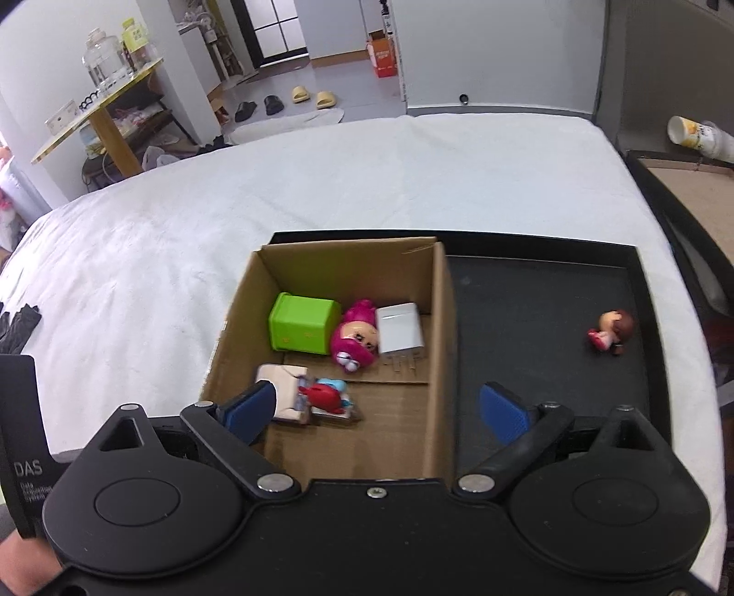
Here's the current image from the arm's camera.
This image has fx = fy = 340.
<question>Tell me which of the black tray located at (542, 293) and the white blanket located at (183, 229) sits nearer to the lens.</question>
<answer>black tray</answer>
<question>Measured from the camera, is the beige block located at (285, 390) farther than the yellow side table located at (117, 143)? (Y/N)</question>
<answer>N.</answer>
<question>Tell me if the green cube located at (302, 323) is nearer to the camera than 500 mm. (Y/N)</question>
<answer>Y.</answer>
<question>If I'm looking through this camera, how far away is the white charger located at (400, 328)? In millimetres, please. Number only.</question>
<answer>264</answer>
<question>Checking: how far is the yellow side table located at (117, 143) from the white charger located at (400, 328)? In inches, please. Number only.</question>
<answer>43.3</answer>
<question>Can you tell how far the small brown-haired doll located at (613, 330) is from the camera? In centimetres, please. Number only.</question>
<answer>23.1</answer>
